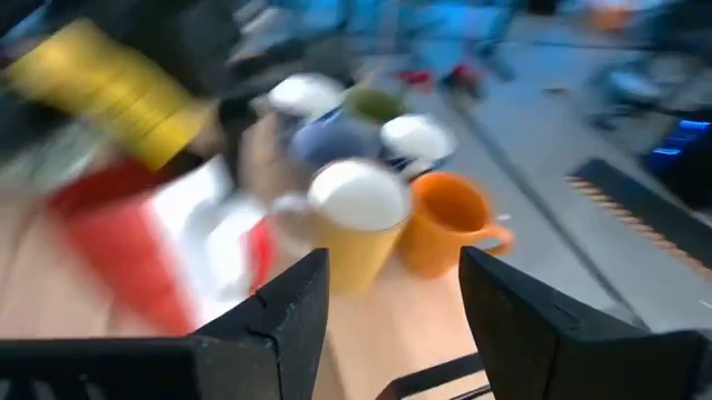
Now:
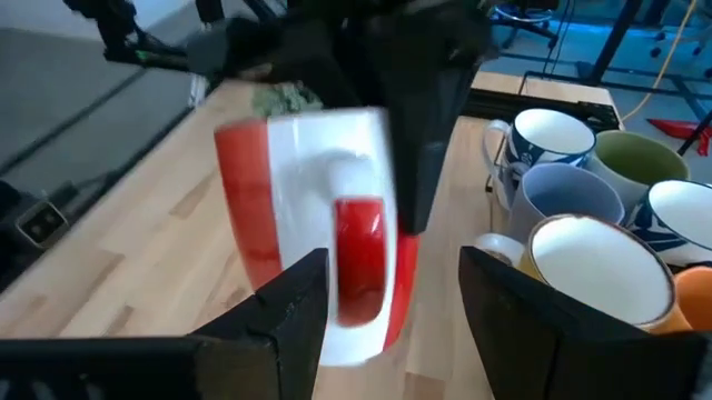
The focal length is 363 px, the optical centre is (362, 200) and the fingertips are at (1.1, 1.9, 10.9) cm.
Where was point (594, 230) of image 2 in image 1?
[352, 170]
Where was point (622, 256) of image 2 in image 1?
[373, 184]
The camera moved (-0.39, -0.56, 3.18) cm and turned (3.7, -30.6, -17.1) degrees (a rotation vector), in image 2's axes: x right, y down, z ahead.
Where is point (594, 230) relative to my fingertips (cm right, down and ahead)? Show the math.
Match in image 1: (352, 170)
Lens distortion: small, but the point shifts too little to triangulate reliably
Depth by eye ≈ 27.6 cm
Right of the camera ≈ 17.8 cm
Down from the camera ≈ 2.3 cm
Offset = (right, down, depth) - fingertips = (17.8, 2.3, 27.6) - (1.1, 1.9, 10.9) = (16.7, 0.4, 16.7) cm
Between the fingers? no
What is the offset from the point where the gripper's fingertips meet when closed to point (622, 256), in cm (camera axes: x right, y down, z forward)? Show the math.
Match in image 1: (373, 184)
Lens distortion: small, but the point shifts too little to triangulate reliably
Depth by eye ≈ 26.1 cm
Right of the camera ≈ 18.9 cm
Down from the camera ≈ 4.1 cm
Offset = (right, down, depth) - fingertips = (18.9, 4.1, 26.1) - (1.1, 1.9, 10.9) = (17.8, 2.2, 15.2) cm
Between the fingers? no
